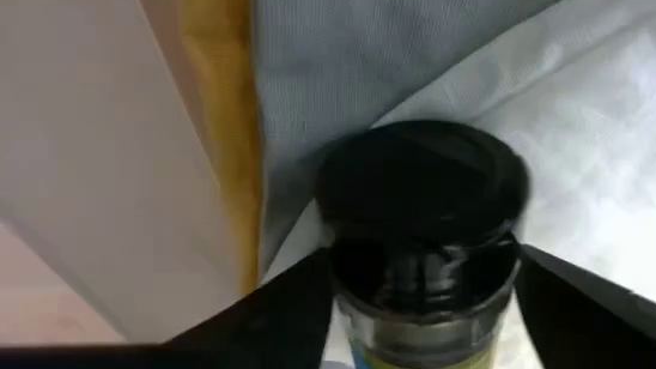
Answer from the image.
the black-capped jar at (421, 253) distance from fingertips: 0.036m
